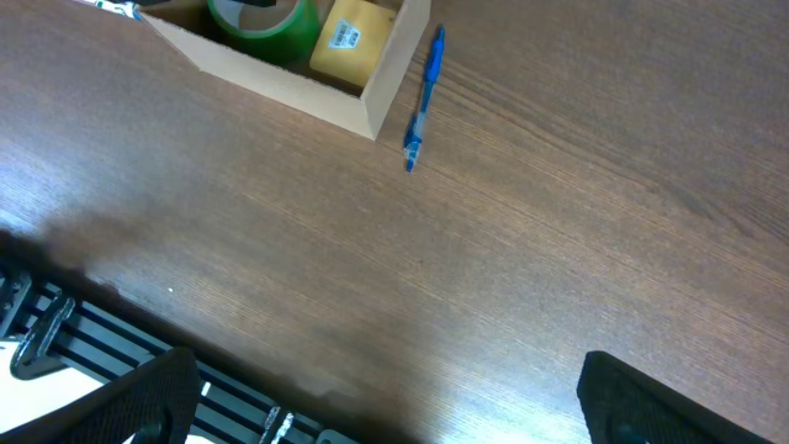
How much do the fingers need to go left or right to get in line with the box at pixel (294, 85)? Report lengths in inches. I'd say 3.1 in to the left.
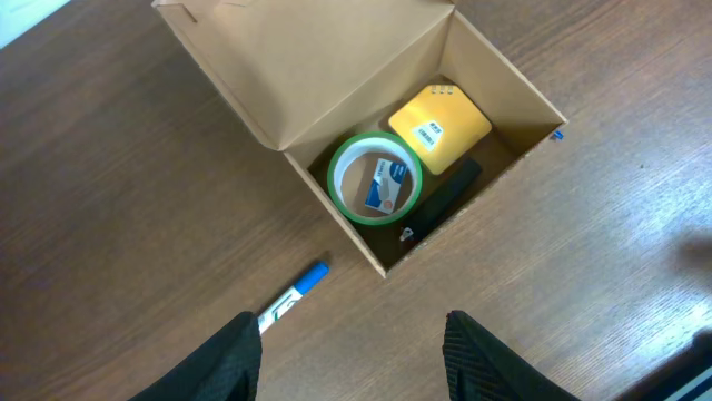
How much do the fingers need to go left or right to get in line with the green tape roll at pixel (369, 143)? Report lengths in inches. I'd say 0.5 in to the right.
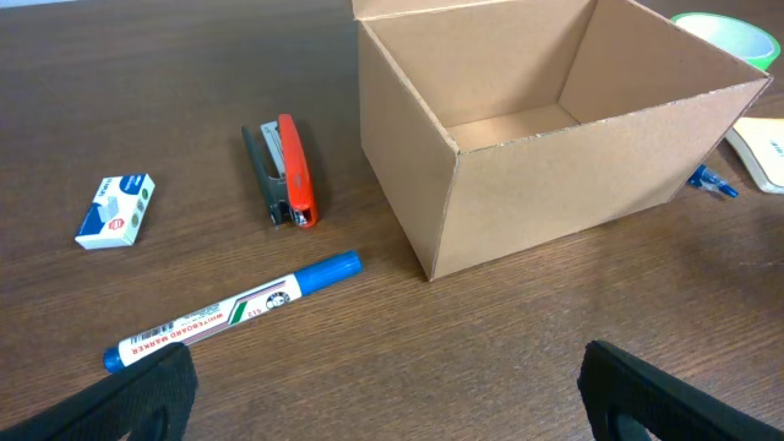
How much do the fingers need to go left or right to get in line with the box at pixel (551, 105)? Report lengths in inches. I'd say 5.6 in to the right.
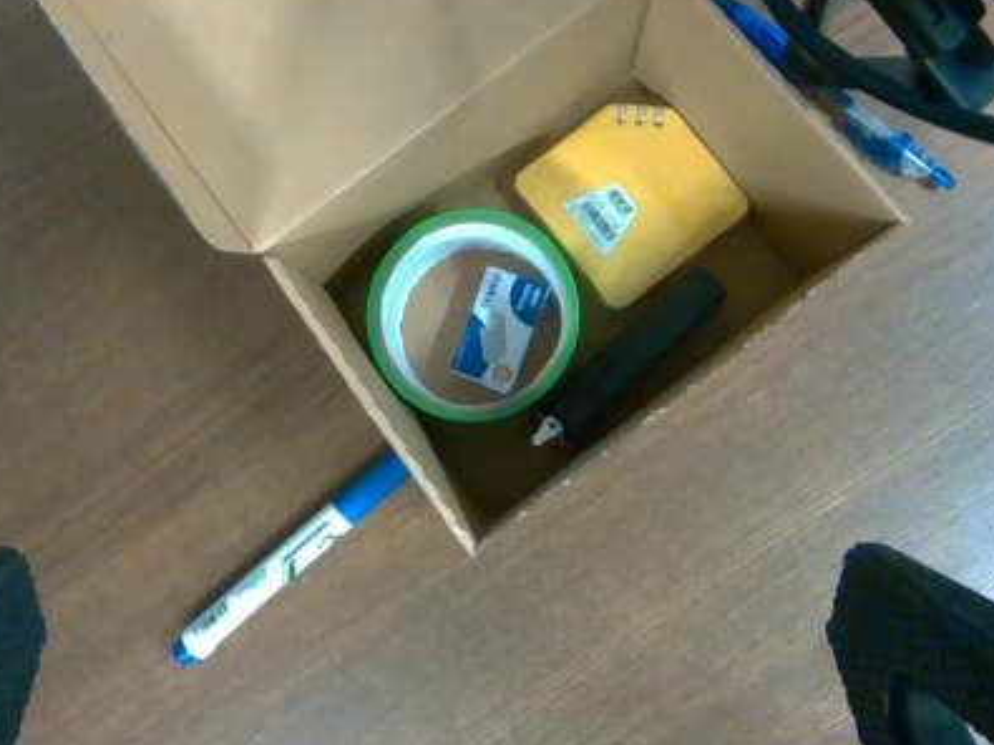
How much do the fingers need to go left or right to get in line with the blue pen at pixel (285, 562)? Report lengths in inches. I'd say 2.9 in to the left.
